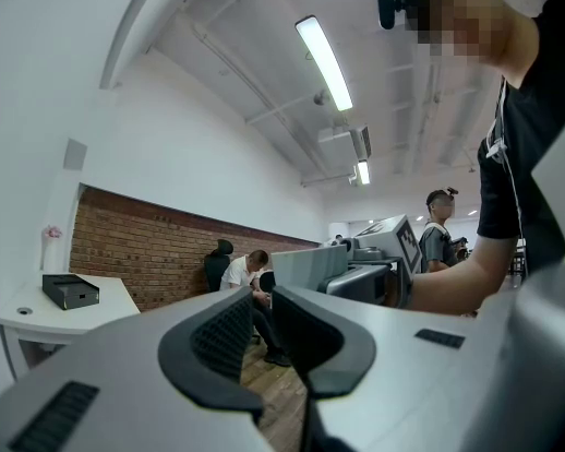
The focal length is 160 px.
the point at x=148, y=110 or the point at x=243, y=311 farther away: the point at x=148, y=110
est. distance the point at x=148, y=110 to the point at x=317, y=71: 1.99 meters
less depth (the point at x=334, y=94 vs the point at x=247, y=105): the point at x=334, y=94
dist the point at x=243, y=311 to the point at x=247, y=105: 2.61 meters
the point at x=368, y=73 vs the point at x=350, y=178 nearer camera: the point at x=368, y=73
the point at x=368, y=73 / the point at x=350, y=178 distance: 2.17 meters
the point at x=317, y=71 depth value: 1.56 meters
